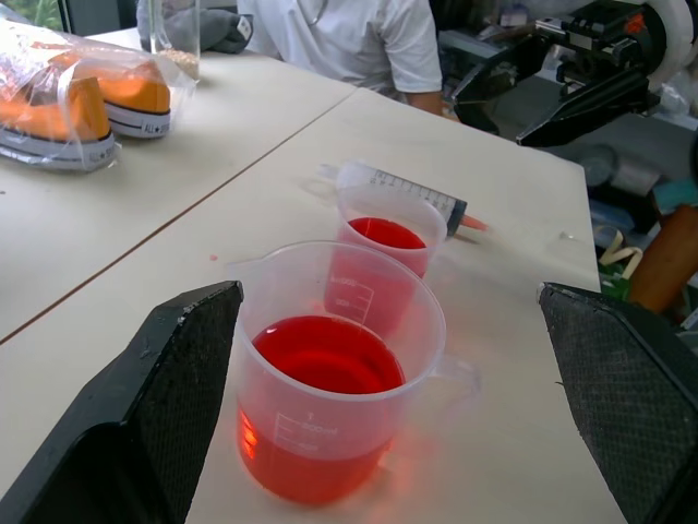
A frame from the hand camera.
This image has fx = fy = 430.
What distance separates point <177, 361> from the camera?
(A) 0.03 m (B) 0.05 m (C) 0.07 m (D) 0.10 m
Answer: C
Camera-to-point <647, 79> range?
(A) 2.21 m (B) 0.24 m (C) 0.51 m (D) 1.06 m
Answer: B
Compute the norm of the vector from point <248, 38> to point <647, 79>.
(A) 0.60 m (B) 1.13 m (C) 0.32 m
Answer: A
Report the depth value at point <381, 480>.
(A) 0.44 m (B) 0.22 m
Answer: B
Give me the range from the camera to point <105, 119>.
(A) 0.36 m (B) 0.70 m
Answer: A
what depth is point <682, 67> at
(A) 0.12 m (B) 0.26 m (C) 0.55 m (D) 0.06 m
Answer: B
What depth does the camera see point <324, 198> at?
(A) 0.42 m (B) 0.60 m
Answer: A
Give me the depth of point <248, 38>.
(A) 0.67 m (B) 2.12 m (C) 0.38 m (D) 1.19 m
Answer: A
